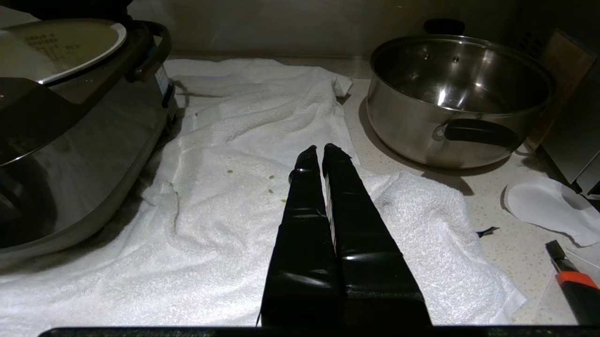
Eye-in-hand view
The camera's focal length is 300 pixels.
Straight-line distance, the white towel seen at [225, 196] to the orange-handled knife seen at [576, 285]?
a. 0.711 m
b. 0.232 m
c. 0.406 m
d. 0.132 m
c
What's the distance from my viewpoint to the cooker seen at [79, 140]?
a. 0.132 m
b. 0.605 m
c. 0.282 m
c
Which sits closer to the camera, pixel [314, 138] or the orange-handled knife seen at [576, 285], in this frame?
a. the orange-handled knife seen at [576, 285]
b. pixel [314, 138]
a
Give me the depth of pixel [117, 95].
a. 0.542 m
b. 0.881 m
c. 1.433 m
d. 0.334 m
d
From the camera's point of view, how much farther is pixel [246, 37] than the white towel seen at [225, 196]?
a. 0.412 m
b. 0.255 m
b
